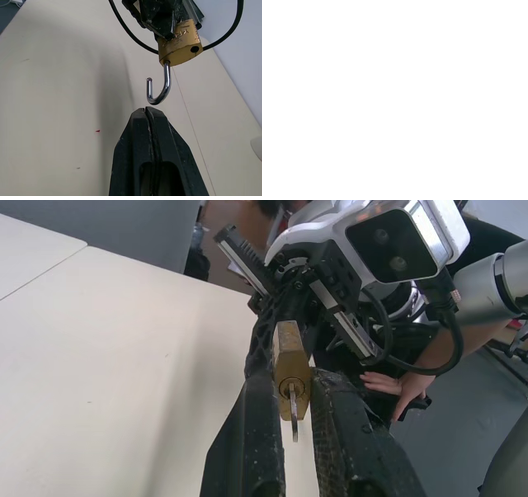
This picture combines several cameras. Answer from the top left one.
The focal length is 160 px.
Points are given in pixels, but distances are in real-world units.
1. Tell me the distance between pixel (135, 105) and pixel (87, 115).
It comes to 99 mm.
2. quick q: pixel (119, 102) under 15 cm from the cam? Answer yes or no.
no
